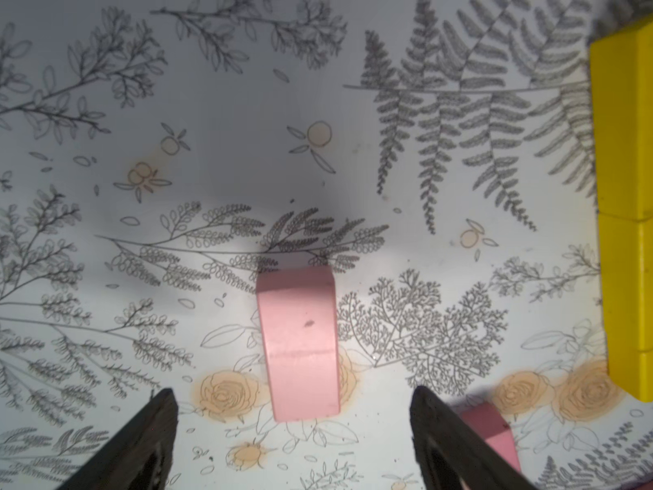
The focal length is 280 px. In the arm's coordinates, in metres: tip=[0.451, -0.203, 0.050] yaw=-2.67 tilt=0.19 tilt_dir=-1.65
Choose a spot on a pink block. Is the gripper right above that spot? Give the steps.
Pink block: pixel (295, 295)
Going straight down, the gripper lands at: (286, 368)
Error right in the image ≈ 0.003 m
Error up in the image ≈ 0.030 m
Image right, in the arm's axes = (cos(yaw), sin(yaw)) = (cos(-2.67), sin(-2.67)) = (-0.891, -0.454)
Image up, in the arm's axes = (-sin(yaw), cos(yaw)) = (0.454, -0.891)
Move = error right · image right + error up · image up = 0.003 · (-0.891, -0.454) + 0.030 · (0.454, -0.891) = (0.011, -0.028) m
Target = tip + move = (0.451, -0.203) + (0.011, -0.028) = (0.462, -0.231) m
Length of the move = √(0.011² + (-0.028)²) = 0.030 m
Lined up (within 0.02 m)? 0.030 ≥ 0.02, so no
